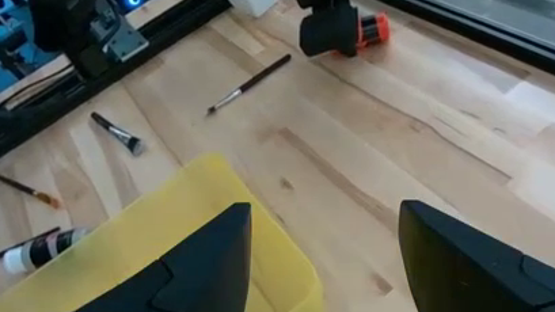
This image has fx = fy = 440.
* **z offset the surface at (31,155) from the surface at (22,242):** 11.1 centimetres
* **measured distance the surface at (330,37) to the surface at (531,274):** 41.3 centimetres
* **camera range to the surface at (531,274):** 6.9 centimetres
